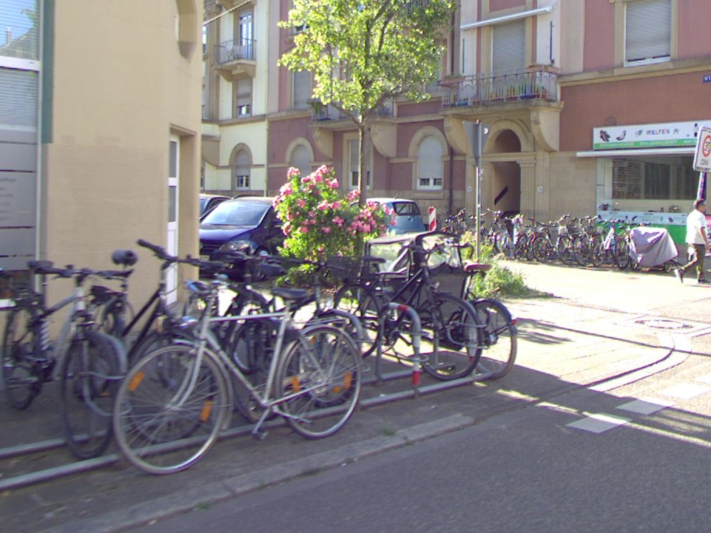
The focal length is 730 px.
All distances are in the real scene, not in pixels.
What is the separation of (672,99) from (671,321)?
12189mm

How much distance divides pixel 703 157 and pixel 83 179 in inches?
553

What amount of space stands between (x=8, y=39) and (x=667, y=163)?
22663mm

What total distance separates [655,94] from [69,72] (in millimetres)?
17270

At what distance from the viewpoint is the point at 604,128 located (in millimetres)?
21012

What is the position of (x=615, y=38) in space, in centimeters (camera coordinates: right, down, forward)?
(739, -625, 2072)

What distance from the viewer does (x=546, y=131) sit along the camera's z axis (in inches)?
852

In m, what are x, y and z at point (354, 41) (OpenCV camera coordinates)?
(-0.03, -3.41, 11.28)

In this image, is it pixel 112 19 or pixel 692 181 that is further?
pixel 692 181

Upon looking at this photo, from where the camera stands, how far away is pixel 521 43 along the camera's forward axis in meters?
23.0

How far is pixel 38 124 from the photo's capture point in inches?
271

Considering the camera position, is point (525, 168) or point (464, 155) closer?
point (525, 168)

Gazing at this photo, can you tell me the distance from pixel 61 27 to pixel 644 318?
774 cm

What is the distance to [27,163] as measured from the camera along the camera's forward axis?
6875 mm

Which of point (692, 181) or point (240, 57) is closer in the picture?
point (692, 181)

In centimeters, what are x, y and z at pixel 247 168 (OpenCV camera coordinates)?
(-520, -453, 3489)

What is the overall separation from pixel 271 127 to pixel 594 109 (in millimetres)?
15994

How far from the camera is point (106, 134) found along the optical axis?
23.5ft

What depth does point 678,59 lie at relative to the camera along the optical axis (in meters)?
19.3

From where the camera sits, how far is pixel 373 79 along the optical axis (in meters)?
11.7

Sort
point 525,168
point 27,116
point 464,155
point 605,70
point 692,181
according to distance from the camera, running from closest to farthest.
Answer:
point 27,116 < point 605,70 < point 525,168 < point 464,155 < point 692,181

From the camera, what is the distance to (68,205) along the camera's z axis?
22.9ft

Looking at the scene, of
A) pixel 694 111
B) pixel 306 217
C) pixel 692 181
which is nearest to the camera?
pixel 306 217
